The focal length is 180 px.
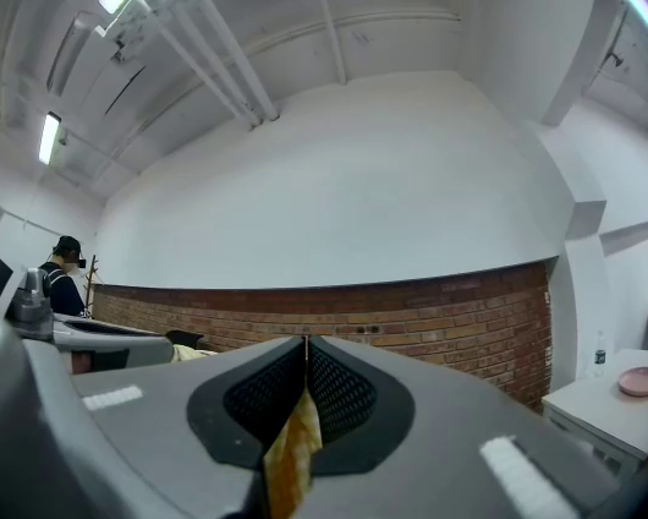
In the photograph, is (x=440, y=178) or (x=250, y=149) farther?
(x=250, y=149)

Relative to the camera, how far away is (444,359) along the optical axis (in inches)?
31.28

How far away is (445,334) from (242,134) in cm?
205.1

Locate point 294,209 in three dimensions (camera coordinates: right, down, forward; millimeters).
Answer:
(-169, -281, 1013)

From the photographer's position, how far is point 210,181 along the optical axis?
4.189 ft

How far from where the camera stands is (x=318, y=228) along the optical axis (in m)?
0.953

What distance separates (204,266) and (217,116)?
5.107ft

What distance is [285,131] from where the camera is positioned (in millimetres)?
1192

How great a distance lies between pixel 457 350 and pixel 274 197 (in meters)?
1.321

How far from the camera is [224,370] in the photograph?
0.066m

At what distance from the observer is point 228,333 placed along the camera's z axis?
1.103 metres

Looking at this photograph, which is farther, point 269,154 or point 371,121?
point 269,154

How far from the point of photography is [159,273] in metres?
1.220

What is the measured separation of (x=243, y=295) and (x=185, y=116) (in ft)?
6.350

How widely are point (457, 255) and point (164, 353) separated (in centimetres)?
99.2

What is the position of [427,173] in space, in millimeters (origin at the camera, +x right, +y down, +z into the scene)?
(562, -452, 869)

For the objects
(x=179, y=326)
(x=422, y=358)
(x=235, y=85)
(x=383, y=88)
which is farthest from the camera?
(x=179, y=326)

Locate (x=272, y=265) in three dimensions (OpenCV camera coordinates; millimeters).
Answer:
(-280, 32, 973)

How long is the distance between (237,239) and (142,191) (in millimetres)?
2074

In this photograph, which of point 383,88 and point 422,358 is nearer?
point 422,358

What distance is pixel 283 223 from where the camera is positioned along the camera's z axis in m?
1.011

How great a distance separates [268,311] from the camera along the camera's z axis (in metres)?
1.068

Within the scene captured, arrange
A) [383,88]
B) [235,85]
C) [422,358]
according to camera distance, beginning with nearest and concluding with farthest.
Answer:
[422,358] < [235,85] < [383,88]
